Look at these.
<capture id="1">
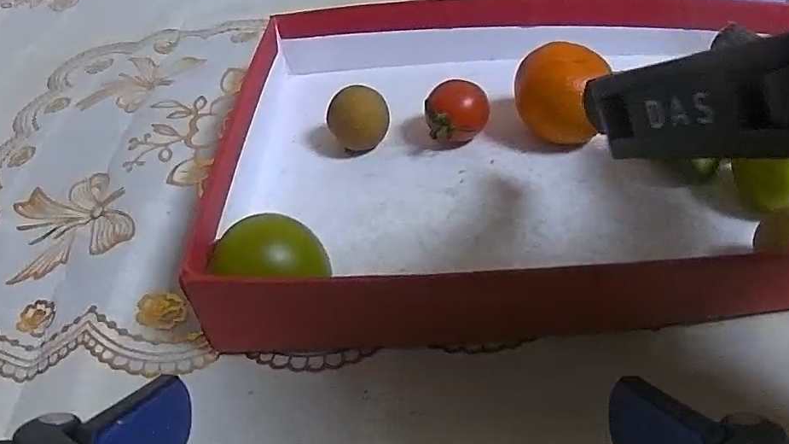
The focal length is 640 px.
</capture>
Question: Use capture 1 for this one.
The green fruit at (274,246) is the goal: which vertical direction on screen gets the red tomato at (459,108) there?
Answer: down

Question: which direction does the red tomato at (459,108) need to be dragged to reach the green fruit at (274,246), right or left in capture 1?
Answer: left

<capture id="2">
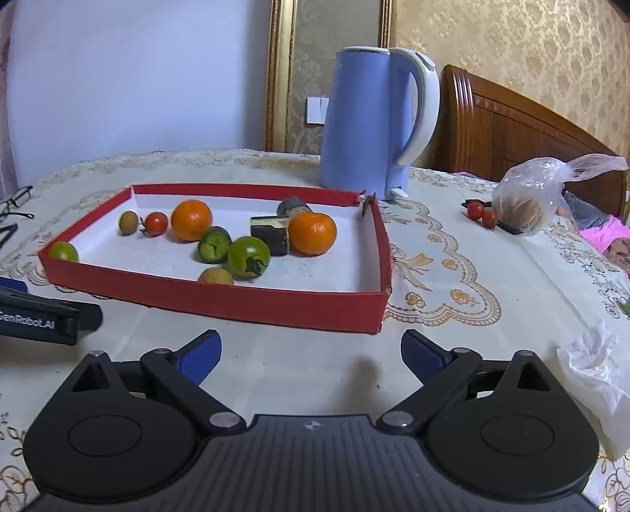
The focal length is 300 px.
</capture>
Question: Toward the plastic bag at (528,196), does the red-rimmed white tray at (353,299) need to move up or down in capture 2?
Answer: up

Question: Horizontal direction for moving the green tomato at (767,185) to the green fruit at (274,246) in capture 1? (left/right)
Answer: left

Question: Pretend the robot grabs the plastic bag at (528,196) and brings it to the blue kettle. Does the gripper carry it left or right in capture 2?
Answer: left

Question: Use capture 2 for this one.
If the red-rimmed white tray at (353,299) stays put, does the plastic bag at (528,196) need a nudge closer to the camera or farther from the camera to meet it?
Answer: closer

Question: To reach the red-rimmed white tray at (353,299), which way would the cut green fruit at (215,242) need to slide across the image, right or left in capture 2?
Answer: right

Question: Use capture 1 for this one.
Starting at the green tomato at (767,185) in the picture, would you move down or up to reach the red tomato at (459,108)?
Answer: up

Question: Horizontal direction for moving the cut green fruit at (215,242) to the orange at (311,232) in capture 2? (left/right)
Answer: right

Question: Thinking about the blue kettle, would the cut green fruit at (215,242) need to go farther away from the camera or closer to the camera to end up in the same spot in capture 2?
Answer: farther

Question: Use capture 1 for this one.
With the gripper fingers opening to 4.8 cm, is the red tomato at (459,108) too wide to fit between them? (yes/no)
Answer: No.

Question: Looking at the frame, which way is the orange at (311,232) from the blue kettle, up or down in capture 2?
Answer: down

